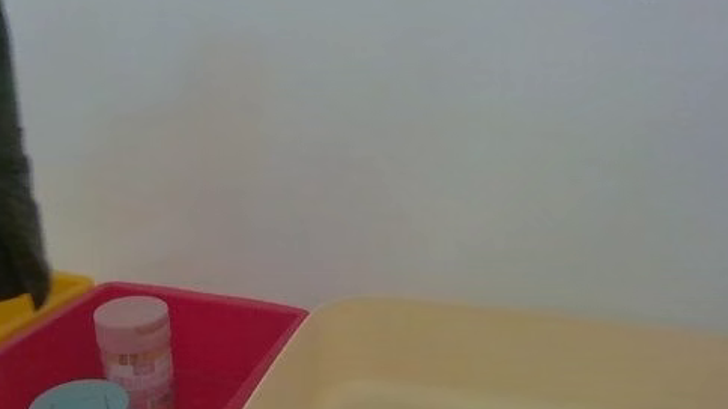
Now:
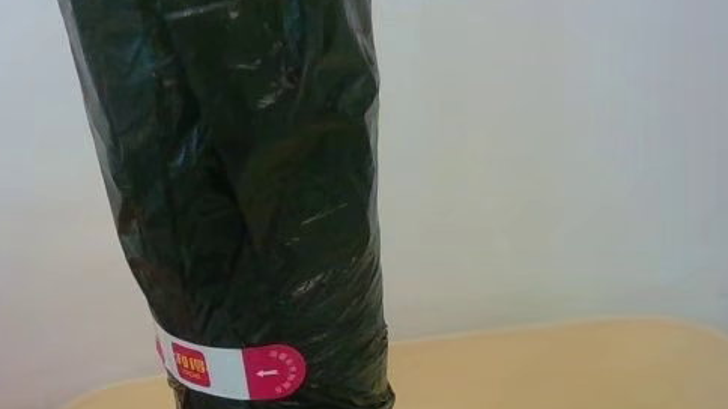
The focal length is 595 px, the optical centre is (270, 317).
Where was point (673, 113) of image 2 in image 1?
out of view
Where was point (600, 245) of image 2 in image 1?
out of view
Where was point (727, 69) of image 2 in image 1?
out of view
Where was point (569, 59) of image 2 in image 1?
out of view
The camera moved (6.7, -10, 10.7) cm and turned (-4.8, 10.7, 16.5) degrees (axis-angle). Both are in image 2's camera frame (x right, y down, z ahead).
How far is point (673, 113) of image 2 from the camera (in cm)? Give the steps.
Match in image 1: out of view, so can't triangulate
Depth ≈ 26.0 cm
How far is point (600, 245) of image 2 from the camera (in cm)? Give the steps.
Match in image 1: out of view, so can't triangulate
Depth ≈ 30.3 cm
